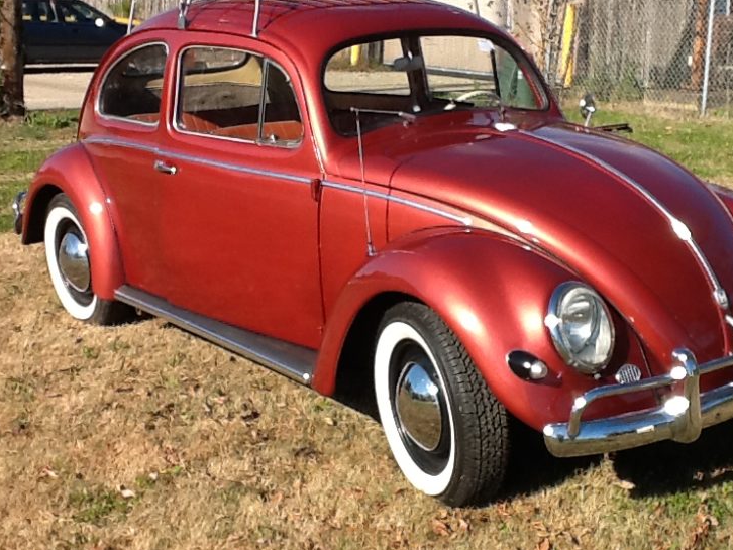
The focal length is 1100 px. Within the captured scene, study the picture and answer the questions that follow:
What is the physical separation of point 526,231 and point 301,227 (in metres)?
1.04

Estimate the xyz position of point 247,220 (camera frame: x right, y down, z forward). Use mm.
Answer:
(-496, -228, 4624)

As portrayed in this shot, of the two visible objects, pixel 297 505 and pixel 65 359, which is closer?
pixel 297 505

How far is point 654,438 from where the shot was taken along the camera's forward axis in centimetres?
339

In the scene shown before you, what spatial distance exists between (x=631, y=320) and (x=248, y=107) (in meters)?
2.21

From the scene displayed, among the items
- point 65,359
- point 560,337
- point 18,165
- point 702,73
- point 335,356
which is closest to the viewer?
point 560,337

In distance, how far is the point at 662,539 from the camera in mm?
3601

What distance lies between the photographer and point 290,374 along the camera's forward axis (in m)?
4.33

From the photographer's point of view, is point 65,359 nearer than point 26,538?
No

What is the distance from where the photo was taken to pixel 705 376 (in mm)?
3598

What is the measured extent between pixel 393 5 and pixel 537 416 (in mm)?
2259

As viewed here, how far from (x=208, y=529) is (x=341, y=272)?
3.57 feet

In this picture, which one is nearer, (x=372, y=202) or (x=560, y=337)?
(x=560, y=337)

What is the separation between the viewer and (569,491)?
154 inches

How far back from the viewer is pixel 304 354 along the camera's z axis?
444 centimetres

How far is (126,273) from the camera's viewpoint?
5466mm

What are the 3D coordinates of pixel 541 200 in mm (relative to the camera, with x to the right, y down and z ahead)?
(611, -261, 3818)

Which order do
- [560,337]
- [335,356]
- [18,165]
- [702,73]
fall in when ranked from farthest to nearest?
1. [702,73]
2. [18,165]
3. [335,356]
4. [560,337]

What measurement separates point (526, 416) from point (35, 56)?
62.4 feet

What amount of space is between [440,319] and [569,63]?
11.7 meters

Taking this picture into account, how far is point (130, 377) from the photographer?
514 centimetres

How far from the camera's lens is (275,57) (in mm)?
4589

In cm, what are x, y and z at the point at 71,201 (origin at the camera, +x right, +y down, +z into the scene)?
(-151, -38, 569)
